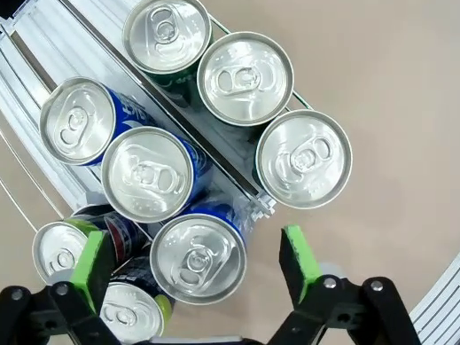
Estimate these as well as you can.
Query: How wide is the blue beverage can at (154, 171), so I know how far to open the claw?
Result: Best guess: 5.5 cm.
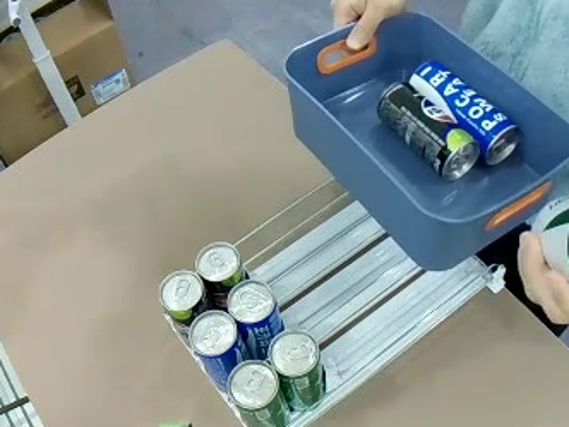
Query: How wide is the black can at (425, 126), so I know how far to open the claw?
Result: Best guess: 5.2 cm.
